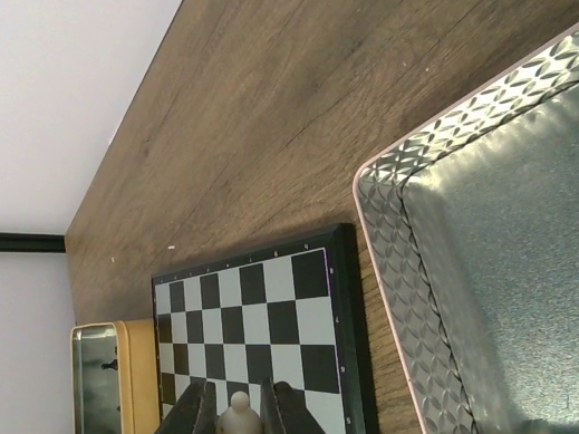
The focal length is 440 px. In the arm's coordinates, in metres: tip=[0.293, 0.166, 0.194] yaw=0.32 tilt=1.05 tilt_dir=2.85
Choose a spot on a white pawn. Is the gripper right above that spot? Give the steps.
White pawn: at (239, 427)
Going straight down, the gripper lands at: (557, 346)
Error right in the picture ≈ 0.011 m (measured parallel to the ground, though from here the point appears left of the landing spot)
Error up in the picture ≈ 0.001 m
Picture right, in the arm's axes = (cos(yaw), sin(yaw)) = (cos(0.32), sin(0.32)) = (0.949, 0.315)
Picture up, in the arm's axes = (-sin(yaw), cos(yaw)) = (-0.315, 0.949)
Move = error right × picture right + error up × picture up = 0.011 × (0.949, 0.315) + 0.001 × (-0.315, 0.949) = (0.010, 0.004) m
Target = tip + move = (0.293, 0.166) + (0.010, 0.004) = (0.303, 0.170) m
Distance to move = √(0.010² + 0.004²) = 0.011 m
Lined up (within 0.02 m)? 0.011 < 0.02, so yes
